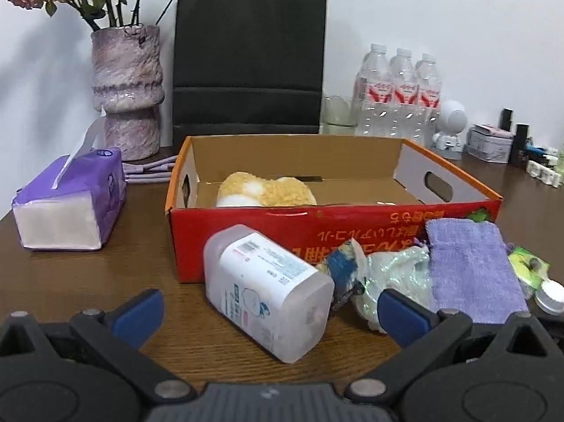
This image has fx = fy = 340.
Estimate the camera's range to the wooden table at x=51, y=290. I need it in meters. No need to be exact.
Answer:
0.25
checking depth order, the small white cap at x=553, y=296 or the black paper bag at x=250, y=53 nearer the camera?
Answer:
small white cap
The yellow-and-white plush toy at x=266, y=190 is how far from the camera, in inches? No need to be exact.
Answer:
13
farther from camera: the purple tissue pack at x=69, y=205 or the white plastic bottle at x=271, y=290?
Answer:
purple tissue pack
